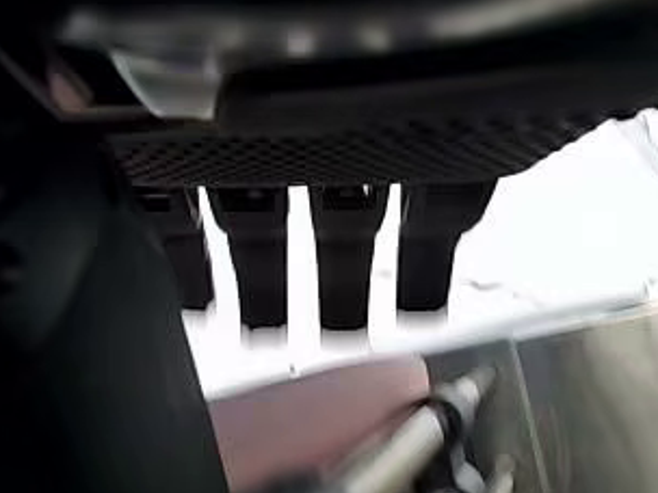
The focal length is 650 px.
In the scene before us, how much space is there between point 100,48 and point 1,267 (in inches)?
0.72

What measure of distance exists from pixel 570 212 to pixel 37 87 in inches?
13.68

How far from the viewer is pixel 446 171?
8.0cm

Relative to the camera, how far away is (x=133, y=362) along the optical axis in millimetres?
58

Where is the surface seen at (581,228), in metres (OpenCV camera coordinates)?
(0.135, -0.008, 0.365)

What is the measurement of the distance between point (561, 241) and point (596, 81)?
1.065 ft

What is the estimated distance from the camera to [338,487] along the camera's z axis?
65 mm

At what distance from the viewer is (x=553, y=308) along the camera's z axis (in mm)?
364

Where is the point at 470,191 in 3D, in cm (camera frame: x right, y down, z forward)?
(2.2, -0.8, 10.6)

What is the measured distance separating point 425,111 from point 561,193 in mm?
328

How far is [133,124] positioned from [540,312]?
0.335 m

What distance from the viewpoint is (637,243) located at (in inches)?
13.95

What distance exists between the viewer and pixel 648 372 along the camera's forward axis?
0.610 feet

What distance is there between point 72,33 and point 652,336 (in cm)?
18.1

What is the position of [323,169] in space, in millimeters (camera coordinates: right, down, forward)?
(-1, -9, 79)

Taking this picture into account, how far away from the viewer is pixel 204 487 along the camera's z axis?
63mm

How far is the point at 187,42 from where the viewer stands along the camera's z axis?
5.3 cm

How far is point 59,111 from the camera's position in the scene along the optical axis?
0.193 feet
